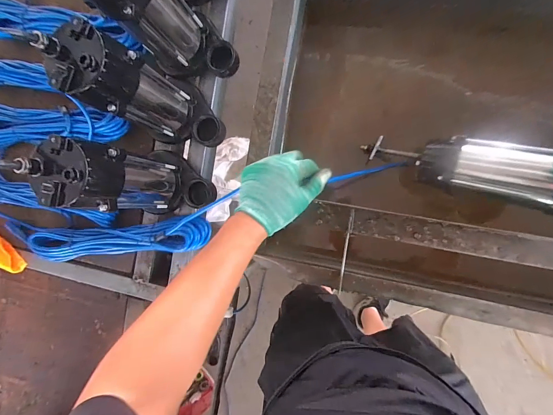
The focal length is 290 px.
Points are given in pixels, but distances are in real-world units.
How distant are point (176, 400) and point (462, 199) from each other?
2.281 ft

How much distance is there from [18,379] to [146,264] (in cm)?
41.3

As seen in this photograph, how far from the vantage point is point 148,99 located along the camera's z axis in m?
0.457

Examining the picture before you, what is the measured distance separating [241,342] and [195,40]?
125.1cm

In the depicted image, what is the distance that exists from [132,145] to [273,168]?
361 millimetres

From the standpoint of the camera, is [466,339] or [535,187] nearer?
[535,187]

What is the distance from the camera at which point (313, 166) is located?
1.353 ft

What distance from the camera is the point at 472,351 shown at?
1.180m

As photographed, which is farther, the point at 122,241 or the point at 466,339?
the point at 466,339

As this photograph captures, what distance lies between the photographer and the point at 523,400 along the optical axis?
1.124m

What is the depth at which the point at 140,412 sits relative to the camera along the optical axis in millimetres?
269

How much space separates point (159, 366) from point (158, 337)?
0.028 meters

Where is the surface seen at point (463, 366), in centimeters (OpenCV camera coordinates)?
(77.2, 65.9, 118.8)

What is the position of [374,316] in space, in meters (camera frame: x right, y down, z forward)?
(0.385, 0.431, 1.134)

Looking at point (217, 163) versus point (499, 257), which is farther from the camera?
point (217, 163)

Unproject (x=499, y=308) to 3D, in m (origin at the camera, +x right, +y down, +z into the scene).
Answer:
(0.364, 0.165, 0.469)

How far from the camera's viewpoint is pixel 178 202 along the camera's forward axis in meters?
0.547

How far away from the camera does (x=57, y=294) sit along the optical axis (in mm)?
635

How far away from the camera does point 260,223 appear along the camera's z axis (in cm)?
38.5

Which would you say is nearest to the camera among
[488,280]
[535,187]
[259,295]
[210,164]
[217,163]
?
[535,187]

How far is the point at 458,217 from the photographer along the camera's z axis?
688 millimetres

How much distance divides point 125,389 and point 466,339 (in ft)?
4.459

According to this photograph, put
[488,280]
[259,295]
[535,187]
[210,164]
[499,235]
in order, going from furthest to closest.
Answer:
[259,295]
[488,280]
[210,164]
[499,235]
[535,187]
